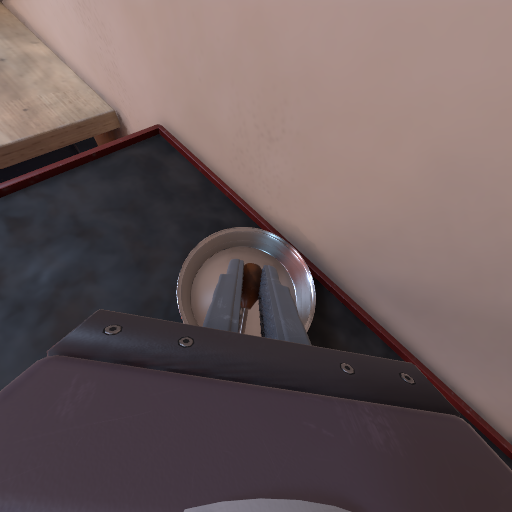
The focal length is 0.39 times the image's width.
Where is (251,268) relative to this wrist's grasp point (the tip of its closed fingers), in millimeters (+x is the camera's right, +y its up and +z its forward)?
(1, 6, -9)

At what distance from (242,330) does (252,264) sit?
0.170ft

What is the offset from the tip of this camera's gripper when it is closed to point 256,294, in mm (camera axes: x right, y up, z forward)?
(5, -13, -16)

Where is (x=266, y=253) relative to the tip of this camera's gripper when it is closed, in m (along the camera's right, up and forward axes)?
(0.018, 0.020, 0.105)

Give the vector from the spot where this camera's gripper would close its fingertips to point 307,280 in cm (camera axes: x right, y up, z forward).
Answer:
(6.5, -1.2, 7.2)

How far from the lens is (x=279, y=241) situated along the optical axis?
0.884 ft

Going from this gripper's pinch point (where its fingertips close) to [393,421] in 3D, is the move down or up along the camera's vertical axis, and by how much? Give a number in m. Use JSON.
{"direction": "down", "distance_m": 0.024}

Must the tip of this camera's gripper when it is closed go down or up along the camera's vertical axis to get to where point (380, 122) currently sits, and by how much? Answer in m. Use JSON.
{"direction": "up", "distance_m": 0.111}

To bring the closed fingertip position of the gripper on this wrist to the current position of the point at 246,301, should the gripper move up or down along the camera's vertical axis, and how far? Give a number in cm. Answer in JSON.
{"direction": "down", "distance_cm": 1.8}

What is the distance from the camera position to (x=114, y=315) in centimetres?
6.8

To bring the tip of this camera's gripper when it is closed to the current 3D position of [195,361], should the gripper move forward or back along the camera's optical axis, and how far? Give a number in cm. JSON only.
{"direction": "back", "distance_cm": 12.7}

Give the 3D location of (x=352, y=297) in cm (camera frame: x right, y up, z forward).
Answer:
(13.0, -5.6, 29.4)

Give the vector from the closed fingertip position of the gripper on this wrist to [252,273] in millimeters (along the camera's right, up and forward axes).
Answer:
(2, 2, -11)

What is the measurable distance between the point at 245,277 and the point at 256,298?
0.019m

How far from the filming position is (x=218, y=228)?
0.305 meters

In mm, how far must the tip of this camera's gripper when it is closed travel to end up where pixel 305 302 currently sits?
99

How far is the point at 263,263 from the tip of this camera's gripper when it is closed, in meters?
0.099

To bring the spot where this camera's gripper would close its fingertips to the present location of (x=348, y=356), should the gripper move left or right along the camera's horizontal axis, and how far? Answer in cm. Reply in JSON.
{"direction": "right", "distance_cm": 3.6}

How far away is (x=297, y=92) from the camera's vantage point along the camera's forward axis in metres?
0.181
